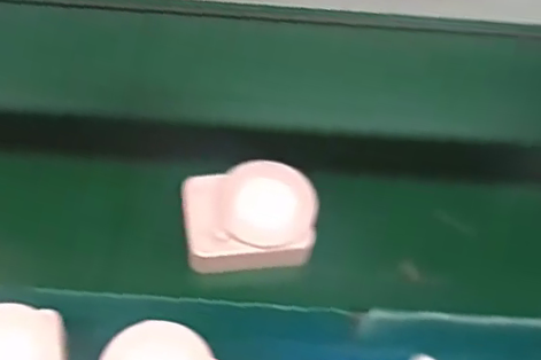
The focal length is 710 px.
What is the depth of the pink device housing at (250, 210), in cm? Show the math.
Endpoints: (182, 215), (318, 215)
Physical size: about 14.3 cm
Apparent size = 318 - 182 = 136 px
Depth = focal length * physical size / apparent size = 710 * 14.3 / 136 = 74.7 cm
